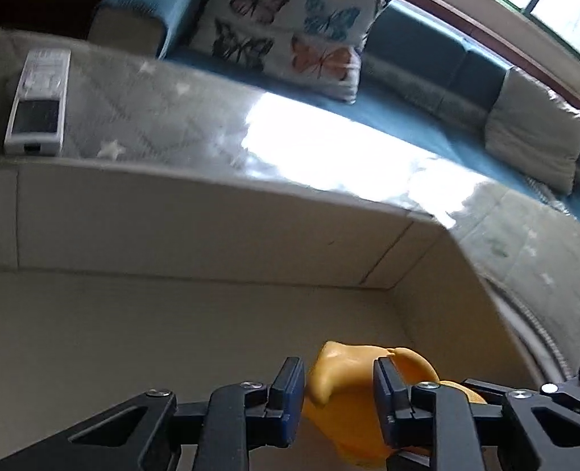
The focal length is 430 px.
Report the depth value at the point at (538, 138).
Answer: about 1.719 meters
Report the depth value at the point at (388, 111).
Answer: about 1.515 meters
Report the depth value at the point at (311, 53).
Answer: about 1.343 meters
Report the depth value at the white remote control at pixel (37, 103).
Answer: about 0.272 meters
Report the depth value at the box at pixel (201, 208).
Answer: about 0.194 meters
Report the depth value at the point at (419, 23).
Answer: about 1.544 meters
